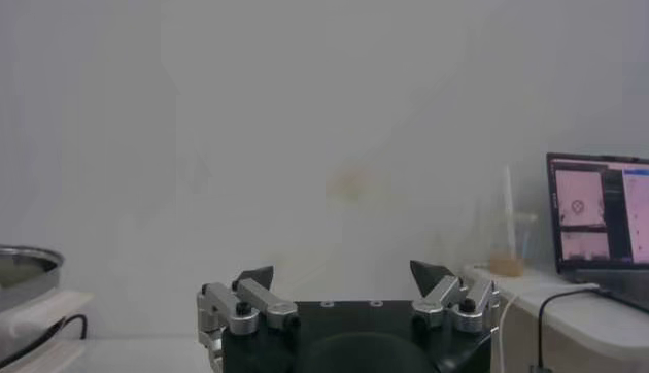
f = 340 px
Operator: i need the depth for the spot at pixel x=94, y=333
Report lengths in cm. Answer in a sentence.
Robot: In camera coordinates, the spot at pixel x=94, y=333 has a depth of 65.4 centimetres.
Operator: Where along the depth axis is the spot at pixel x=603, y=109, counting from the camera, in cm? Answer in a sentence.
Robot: The distance between the lens and the spot at pixel x=603, y=109 is 80.0 centimetres.
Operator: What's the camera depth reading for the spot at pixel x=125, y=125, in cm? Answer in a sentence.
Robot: The depth at the spot at pixel x=125, y=125 is 66.6 centimetres.
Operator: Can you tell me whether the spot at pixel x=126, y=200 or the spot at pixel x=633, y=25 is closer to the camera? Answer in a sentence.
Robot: Measured from the camera, the closer of the spot at pixel x=126, y=200 and the spot at pixel x=633, y=25 is the spot at pixel x=126, y=200.
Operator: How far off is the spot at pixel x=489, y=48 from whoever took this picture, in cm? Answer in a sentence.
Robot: The distance from the camera to the spot at pixel x=489, y=48 is 75.7 centimetres.
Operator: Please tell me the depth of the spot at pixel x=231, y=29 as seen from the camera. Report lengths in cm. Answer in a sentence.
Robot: The depth at the spot at pixel x=231, y=29 is 68.5 centimetres.
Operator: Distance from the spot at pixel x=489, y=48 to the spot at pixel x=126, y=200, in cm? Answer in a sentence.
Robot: The distance from the spot at pixel x=126, y=200 to the spot at pixel x=489, y=48 is 83.7 centimetres.
